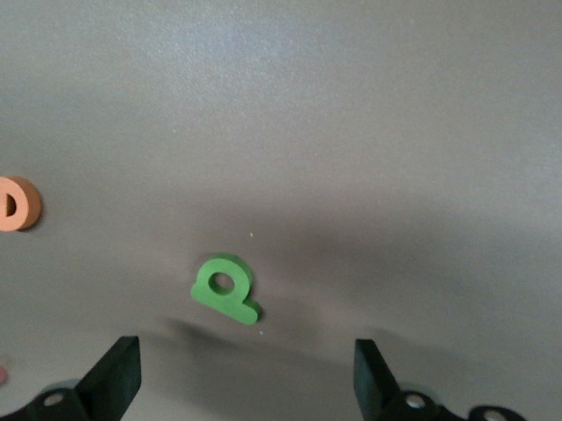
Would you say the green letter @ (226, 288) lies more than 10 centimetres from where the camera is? Yes
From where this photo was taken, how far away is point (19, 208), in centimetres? It's about 16.3 centimetres away.
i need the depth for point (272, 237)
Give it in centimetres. The camera is 16.7 centimetres from point (272, 237).
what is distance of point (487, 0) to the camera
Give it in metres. Maybe 0.145 metres.
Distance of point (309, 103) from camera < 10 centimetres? No
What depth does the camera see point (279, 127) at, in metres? The depth is 0.158 metres.
